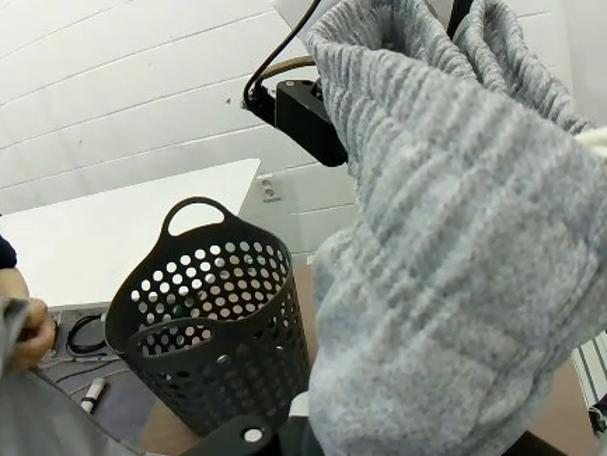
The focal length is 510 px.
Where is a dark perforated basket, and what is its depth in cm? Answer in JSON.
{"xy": [217, 366], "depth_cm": 50.9}
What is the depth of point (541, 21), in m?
1.513
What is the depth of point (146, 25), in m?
1.733
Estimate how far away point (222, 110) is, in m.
1.834
